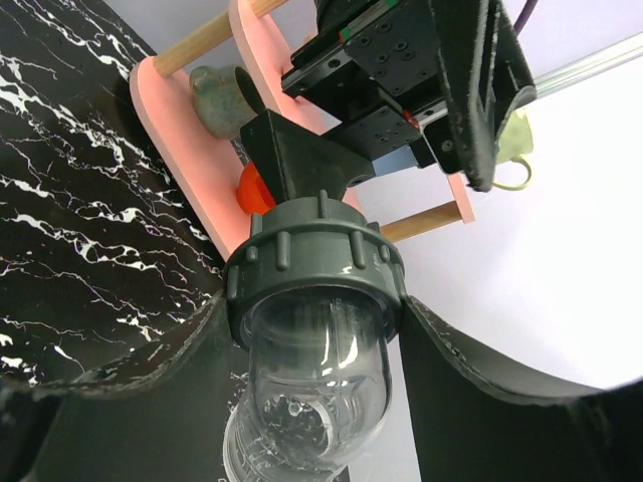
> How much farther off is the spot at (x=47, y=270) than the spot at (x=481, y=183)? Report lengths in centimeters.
Looks like 21.9 cm.
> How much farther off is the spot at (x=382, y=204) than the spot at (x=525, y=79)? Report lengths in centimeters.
Looks like 73.3 cm.
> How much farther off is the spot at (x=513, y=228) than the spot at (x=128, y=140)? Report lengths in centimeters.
Looks like 27.8 cm.
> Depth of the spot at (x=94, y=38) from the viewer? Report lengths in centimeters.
About 50.1 cm from the camera.
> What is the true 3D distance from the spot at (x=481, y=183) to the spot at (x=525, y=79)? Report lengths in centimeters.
That's roughly 10.0 cm.
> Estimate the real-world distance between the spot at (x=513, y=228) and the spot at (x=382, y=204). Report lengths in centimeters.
Looks like 28.9 cm.
